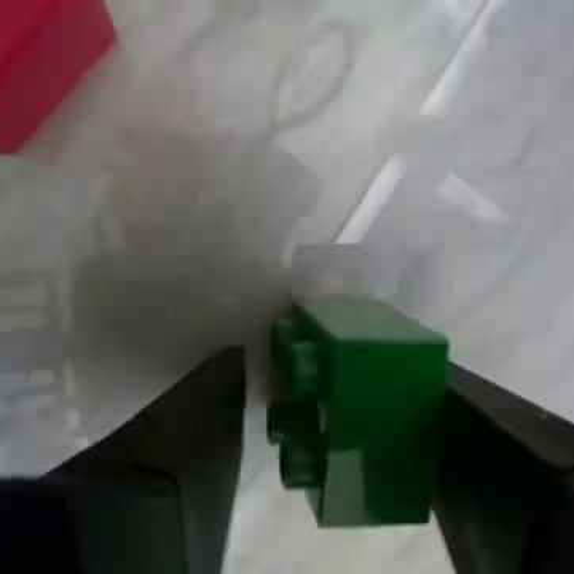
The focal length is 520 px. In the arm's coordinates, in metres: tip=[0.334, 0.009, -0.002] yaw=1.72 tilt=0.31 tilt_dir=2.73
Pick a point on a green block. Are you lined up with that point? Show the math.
Green block: at (359, 359)
Spot straight below the gripper: (316, 374)
Gap right in the image ≈ -0.002 m
Gap up in the image ≈ 0.011 m
Image right, in the arm's axes = (cos(yaw), sin(yaw)) = (cos(1.72), sin(1.72)) = (-0.149, 0.989)
Image up, in the arm's axes = (-sin(yaw), cos(yaw)) = (-0.989, -0.149)
Move = gap right × image right + gap up × image up = -0.002 × (-0.149, 0.989) + 0.011 × (-0.989, -0.149) = (-0.011, -0.004) m
Goal = tip + move = (0.334, 0.009) + (-0.011, -0.004) = (0.323, 0.005) m
Distance to move = √((-0.011)² + (-0.004)²) = 0.012 m
Lined up (within 0.02 m)? 0.012 < 0.02, so yes
